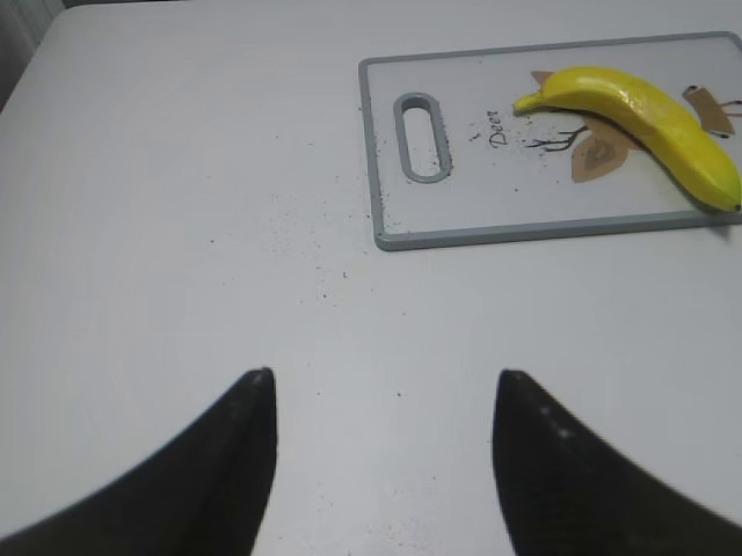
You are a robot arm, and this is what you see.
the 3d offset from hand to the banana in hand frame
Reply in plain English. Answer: Looks like 18.8 cm right, 3.6 cm up and 37.2 cm forward.
